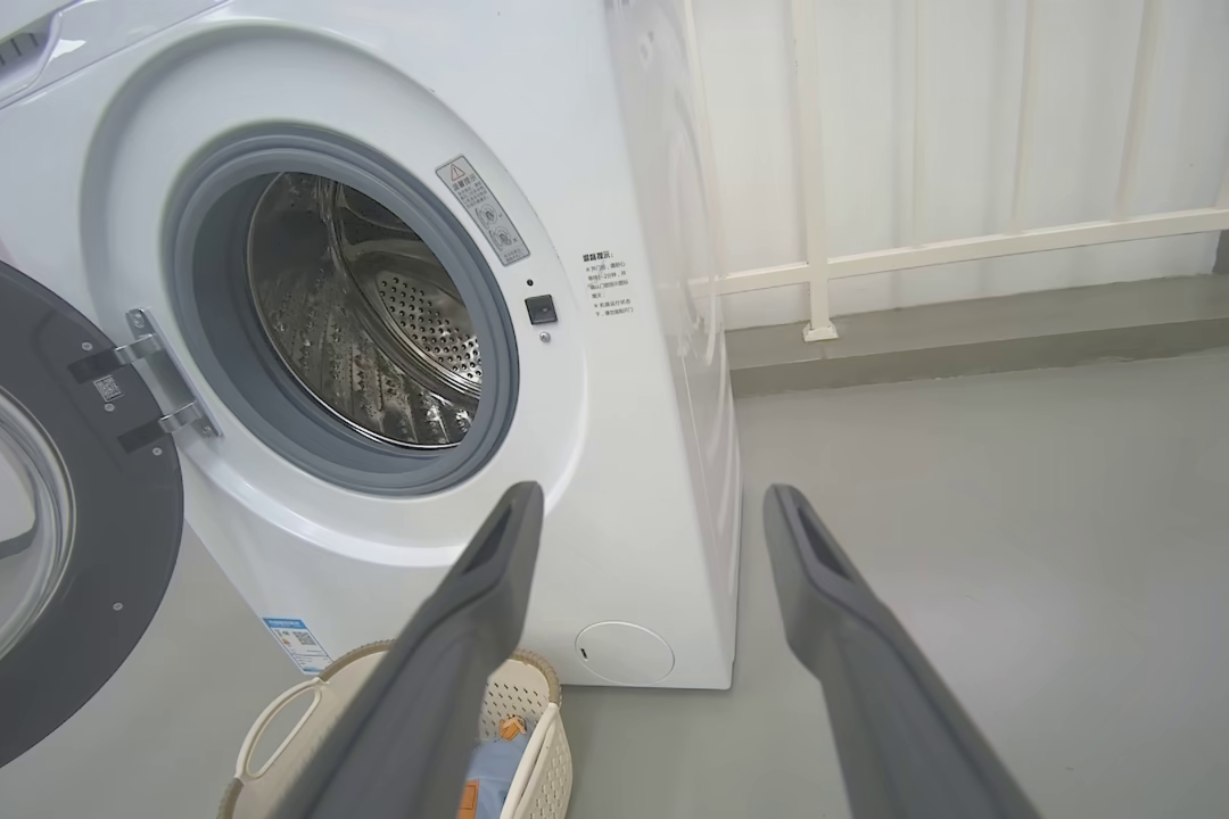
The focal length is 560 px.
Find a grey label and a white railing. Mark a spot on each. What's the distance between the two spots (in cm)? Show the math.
Grey label: at (458, 174), depth ≈ 38.2 cm
White railing: at (1130, 225), depth ≈ 98.9 cm
Gap in the image plane ≈ 105.1 cm
Depth gap = 98.9 − 38.2 = 60.7 cm
Distance = √(gap in the image plane² + depth gap²) = √(105.1² + 60.7²) = 121.4 cm
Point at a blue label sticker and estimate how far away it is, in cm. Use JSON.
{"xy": [290, 633], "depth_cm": 67.7}
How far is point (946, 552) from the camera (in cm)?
71.0
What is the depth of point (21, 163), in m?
0.424
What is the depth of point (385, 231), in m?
0.715
